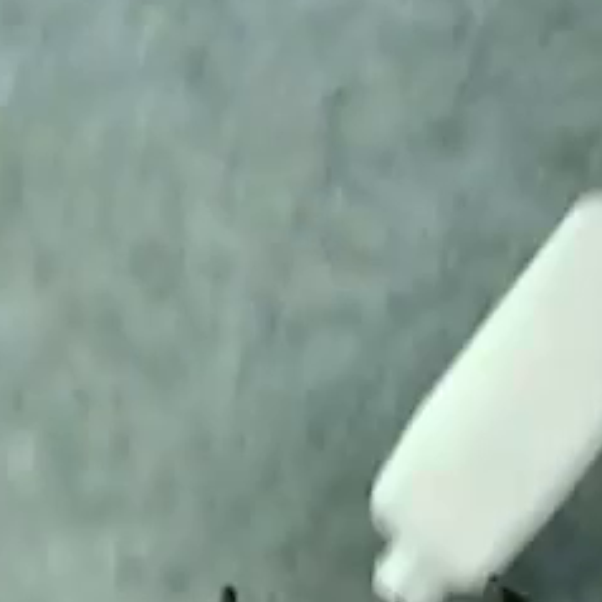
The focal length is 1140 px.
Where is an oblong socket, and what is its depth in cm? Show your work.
Location: (547, 393)
Opposite edges: (454, 361), (588, 465)
Span in the image = √((588 − 454)² + (465 − 361)²) = 170 px
Actual span ≈ 2.1 cm
Depth = focal length × actual span / span in the image = 1140 × 2.1 / 170 = 14.1 cm
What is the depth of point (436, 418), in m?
0.14
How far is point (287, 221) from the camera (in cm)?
17.6
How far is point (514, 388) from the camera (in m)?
0.14
